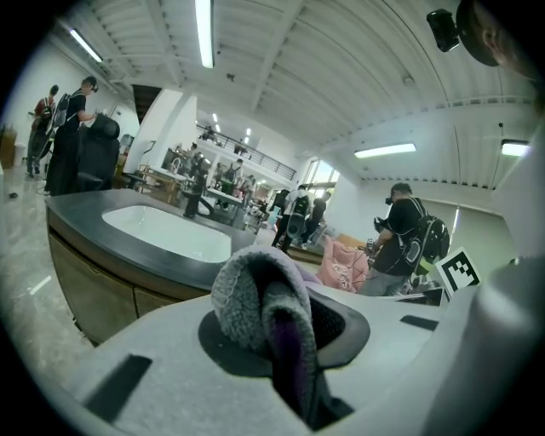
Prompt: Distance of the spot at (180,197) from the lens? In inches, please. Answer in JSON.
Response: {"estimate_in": 94.5}

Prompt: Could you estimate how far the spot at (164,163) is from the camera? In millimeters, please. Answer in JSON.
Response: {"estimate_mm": 2288}

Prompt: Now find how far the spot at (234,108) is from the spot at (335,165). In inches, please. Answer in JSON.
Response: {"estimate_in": 116.5}

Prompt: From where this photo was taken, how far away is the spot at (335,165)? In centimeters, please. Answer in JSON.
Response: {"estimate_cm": 334.6}

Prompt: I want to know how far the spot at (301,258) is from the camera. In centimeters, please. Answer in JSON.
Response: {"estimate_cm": 290.3}

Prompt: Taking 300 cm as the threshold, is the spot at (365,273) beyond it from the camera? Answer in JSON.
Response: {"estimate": false}

